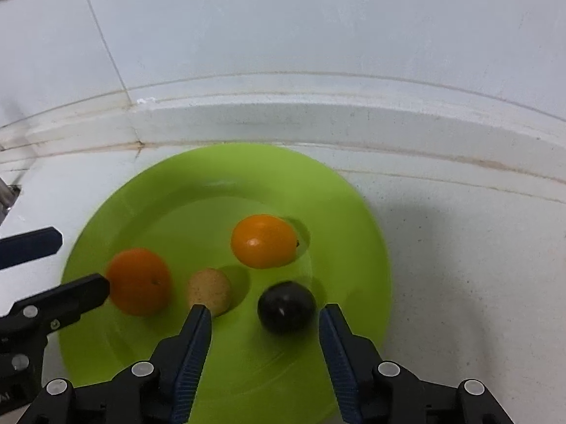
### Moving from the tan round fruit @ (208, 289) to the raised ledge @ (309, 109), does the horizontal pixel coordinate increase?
Yes

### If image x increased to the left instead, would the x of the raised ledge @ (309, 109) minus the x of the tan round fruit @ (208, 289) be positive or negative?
Negative

